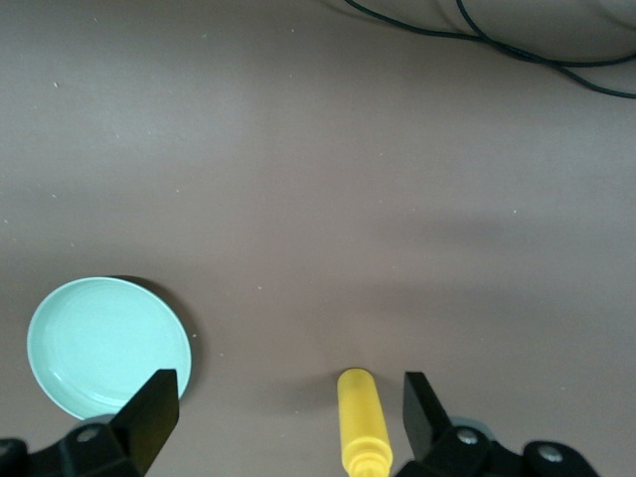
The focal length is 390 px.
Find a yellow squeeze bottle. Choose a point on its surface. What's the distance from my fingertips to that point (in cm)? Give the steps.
Where the fingertips would meet: pixel (295, 380), depth ≈ 16.4 cm
Yellow squeeze bottle: pixel (362, 416), depth ≈ 39.6 cm
Forward = object depth − fingertip depth = 39.6 − 16.4 = 23.2 cm
Right of the fingertips ≈ 5.4 cm
Down from the fingertips ≈ 12.3 cm
Total distance = √(forward² + right² + down²) = √(23.2² + 5.4² + 12.3²) = 26.8 cm
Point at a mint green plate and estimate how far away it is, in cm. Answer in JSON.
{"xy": [104, 343], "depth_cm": 48.2}
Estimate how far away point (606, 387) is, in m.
0.49
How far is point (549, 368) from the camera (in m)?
0.49
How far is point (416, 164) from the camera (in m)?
0.44
